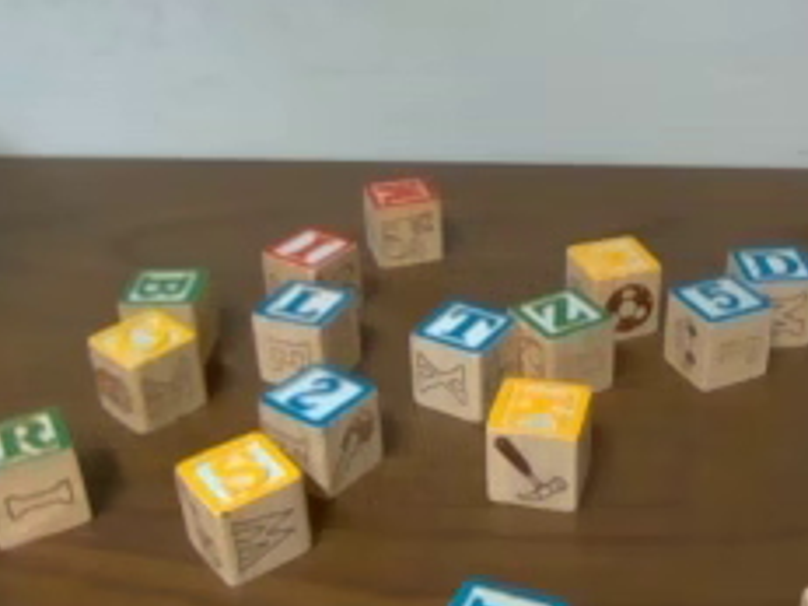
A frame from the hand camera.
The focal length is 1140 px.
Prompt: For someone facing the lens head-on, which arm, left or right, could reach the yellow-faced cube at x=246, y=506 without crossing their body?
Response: right

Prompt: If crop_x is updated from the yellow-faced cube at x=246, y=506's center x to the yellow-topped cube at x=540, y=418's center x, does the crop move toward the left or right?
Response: right

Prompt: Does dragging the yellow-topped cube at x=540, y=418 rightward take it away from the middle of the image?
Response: yes

